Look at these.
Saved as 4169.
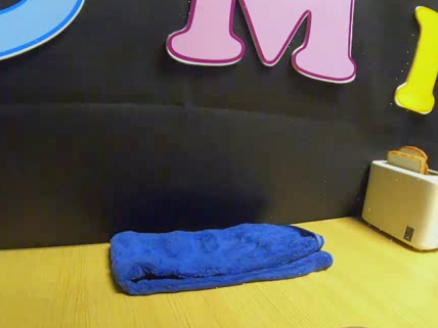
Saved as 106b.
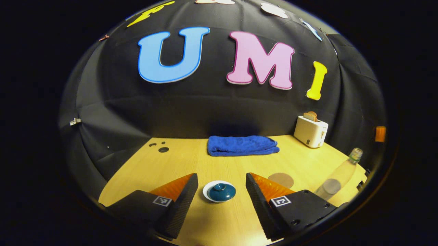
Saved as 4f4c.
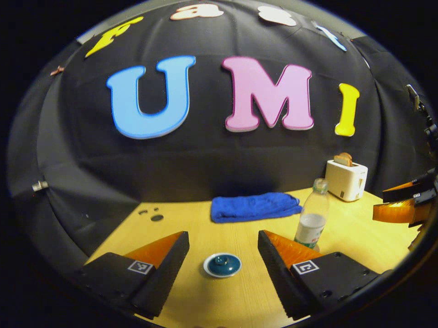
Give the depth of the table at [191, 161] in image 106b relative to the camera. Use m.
0.416
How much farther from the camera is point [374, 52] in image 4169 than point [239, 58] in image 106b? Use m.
0.190
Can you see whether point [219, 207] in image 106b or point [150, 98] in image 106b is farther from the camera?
point [150, 98] in image 106b
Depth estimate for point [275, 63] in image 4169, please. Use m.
0.483
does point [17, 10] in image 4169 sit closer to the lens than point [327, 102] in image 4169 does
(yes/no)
yes
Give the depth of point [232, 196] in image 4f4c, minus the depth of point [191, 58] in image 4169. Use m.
0.152
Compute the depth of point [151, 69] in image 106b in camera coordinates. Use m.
0.344
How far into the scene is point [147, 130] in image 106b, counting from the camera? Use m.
0.527
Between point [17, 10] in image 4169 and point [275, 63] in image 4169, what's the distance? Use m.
0.371
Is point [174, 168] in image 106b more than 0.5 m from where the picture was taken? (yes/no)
no
